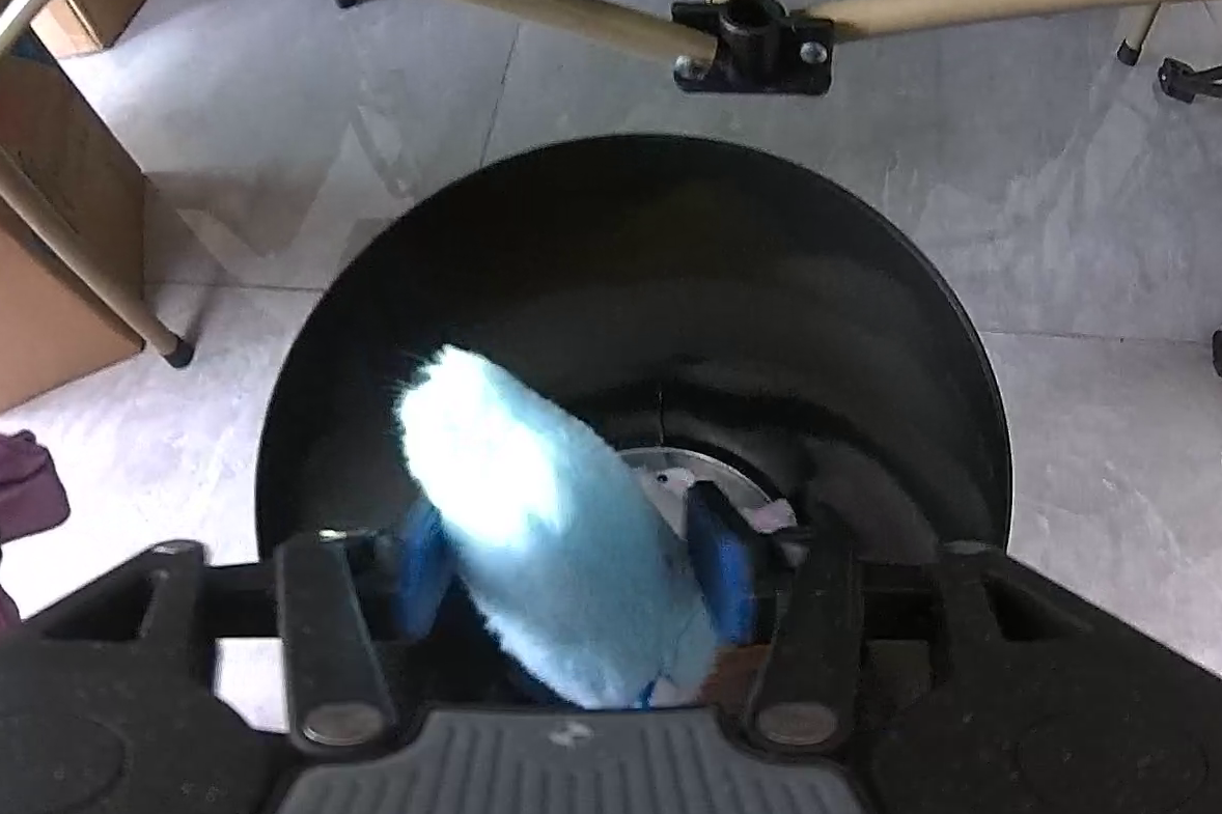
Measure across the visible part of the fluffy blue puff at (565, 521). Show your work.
Actual span: about 3.2 cm
Edges: (470, 591), (631, 474)
Span in pixels = sqrt((631 - 470)^2 + (591 - 474)^2) = 199 px
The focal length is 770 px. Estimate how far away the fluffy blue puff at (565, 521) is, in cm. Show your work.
Depth = focal length * actual span / span in pixels = 770 * 3.2 / 199 = 12.4 cm
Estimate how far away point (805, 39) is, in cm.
21.4
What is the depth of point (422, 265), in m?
0.264
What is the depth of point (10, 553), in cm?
49.9
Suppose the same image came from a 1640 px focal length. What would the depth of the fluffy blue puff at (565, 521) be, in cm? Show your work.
Depth = focal length * actual span / span in pixels = 1640 * 3.2 / 199 = 26.4 cm
